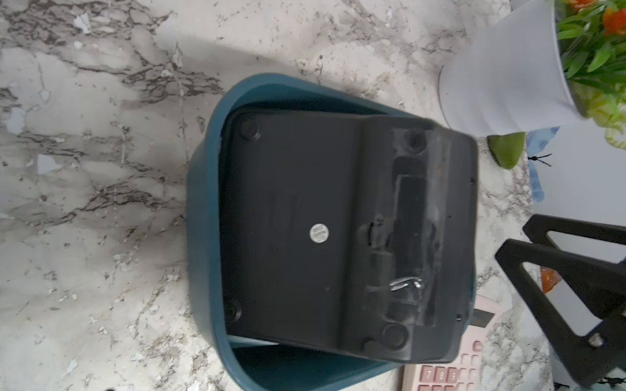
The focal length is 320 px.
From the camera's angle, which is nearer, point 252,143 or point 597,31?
point 252,143

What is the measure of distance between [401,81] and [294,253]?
298mm

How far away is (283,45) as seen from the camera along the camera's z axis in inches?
10.84

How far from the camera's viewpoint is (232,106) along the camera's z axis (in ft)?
0.489

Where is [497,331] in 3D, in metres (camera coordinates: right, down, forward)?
(0.242, 0.172, 0.460)

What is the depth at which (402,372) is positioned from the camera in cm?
31.7

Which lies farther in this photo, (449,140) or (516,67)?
(516,67)

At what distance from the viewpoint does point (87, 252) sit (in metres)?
0.157

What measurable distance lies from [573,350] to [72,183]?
10.68 inches

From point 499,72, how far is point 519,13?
2.08 inches

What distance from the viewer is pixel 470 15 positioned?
1.731 ft

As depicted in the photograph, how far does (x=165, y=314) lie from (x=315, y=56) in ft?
0.768

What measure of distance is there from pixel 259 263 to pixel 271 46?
7.32 inches

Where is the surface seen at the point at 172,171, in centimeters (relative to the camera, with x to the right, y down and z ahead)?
(-9.0, -1.4, 19.7)

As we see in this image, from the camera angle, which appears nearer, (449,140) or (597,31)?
(449,140)

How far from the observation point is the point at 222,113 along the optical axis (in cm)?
14.6

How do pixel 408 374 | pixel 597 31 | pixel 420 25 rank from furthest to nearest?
1. pixel 420 25
2. pixel 597 31
3. pixel 408 374

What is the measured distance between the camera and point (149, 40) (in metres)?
0.200

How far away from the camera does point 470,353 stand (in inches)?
14.06

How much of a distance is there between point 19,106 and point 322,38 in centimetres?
23.9

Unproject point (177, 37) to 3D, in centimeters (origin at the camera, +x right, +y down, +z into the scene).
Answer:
(-9.1, -9.7, 21.3)

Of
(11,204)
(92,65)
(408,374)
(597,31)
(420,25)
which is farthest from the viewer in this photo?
(420,25)

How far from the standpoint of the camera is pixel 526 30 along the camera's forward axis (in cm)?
35.3
